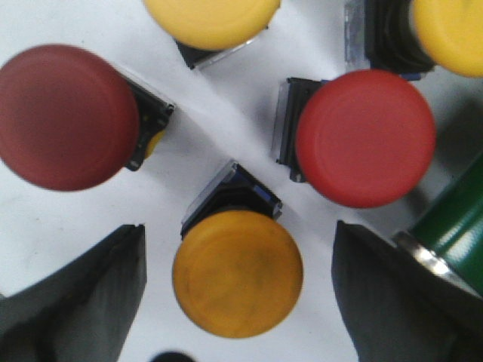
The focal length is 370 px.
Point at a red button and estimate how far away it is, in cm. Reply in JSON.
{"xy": [366, 141], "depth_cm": 10.1}
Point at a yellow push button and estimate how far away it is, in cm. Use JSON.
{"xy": [448, 26], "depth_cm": 9.9}
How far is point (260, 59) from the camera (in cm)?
17.0
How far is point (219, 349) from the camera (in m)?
0.193
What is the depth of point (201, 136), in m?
0.174
